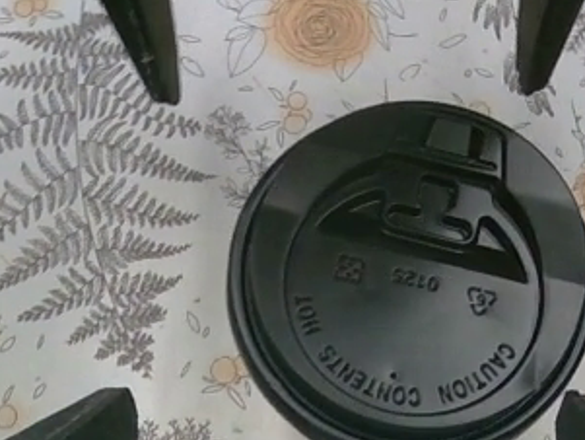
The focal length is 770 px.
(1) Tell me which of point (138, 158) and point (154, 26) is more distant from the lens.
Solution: Point (138, 158)
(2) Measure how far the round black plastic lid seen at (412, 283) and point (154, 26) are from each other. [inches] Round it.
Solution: 3 inches
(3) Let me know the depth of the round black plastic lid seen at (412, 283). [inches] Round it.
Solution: 7 inches
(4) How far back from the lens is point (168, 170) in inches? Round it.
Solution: 12 inches
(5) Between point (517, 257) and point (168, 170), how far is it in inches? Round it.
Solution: 7 inches
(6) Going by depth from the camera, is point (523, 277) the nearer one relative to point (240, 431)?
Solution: Yes
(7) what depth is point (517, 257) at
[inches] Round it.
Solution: 7 inches
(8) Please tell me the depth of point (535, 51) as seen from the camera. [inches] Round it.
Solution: 7 inches
